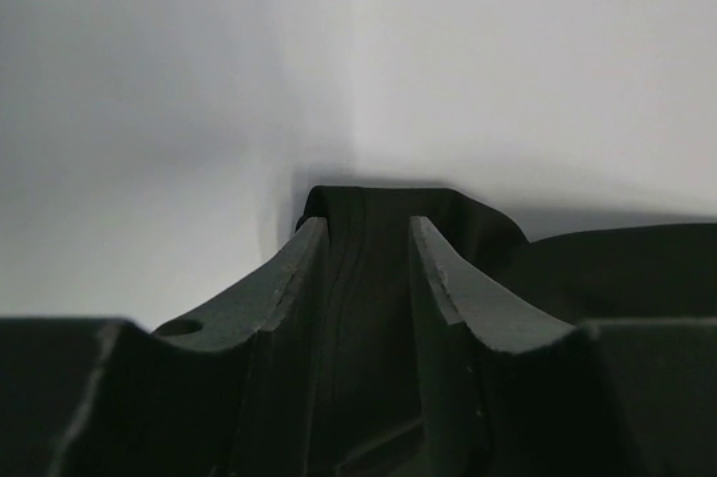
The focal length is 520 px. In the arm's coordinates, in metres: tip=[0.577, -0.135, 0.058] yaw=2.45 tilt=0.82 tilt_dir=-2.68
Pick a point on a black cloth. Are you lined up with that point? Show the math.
Black cloth: at (668, 271)
Going straight down, the gripper lands at: (325, 204)
Error right in the picture ≈ 0.192 m
Error up in the picture ≈ -0.058 m
Picture right, in the arm's axes = (cos(yaw), sin(yaw)) = (cos(2.45), sin(2.45)) = (-0.770, 0.638)
Picture up, in the arm's axes = (-sin(yaw), cos(yaw)) = (-0.638, -0.770)
Move = error right × picture right + error up × picture up = 0.192 × (-0.770, 0.638) + (-0.058) × (-0.638, -0.770) = (-0.111, 0.167) m
Goal = tip + move = (0.577, -0.135) + (-0.111, 0.167) = (0.466, 0.032) m
Distance to move = √((-0.111)² + 0.167²) = 0.201 m
Lined up (within 0.02 m)? 0.201 ≥ 0.02, so no
